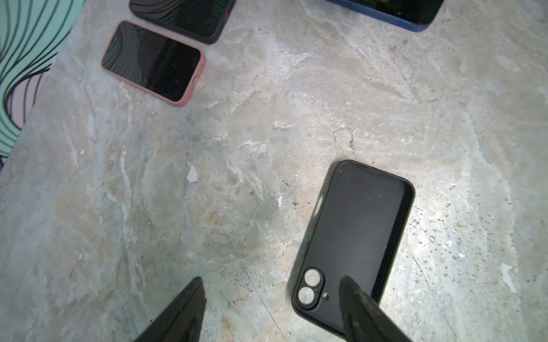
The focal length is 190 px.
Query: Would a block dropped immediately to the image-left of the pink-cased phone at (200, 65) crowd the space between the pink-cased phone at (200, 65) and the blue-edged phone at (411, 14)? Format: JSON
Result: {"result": "no"}
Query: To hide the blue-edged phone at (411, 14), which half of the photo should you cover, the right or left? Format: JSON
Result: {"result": "right"}
